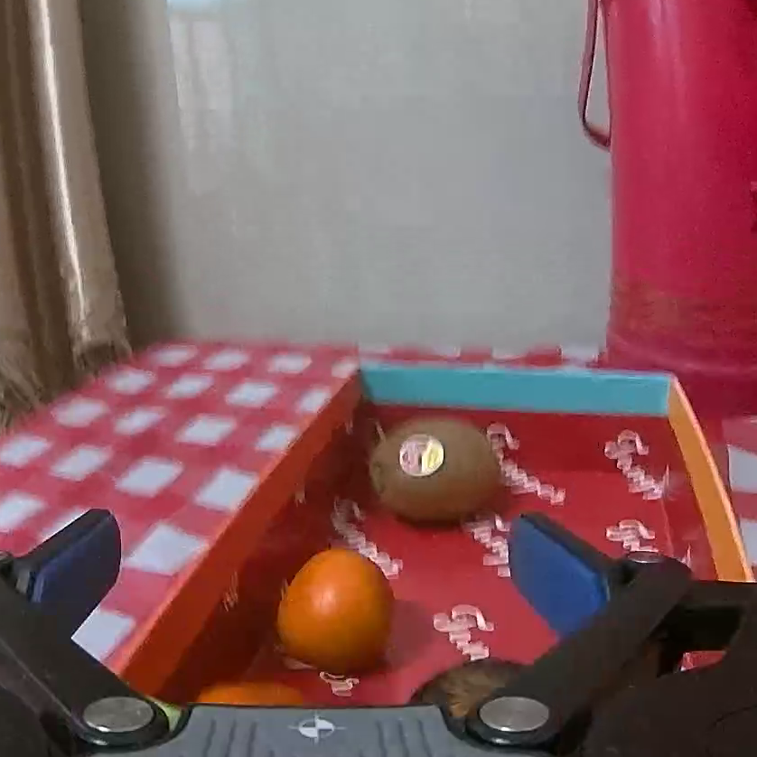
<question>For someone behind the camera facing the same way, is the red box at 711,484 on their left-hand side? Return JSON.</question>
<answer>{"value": "no"}</answer>
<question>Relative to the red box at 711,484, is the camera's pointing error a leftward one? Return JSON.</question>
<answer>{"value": "yes"}</answer>
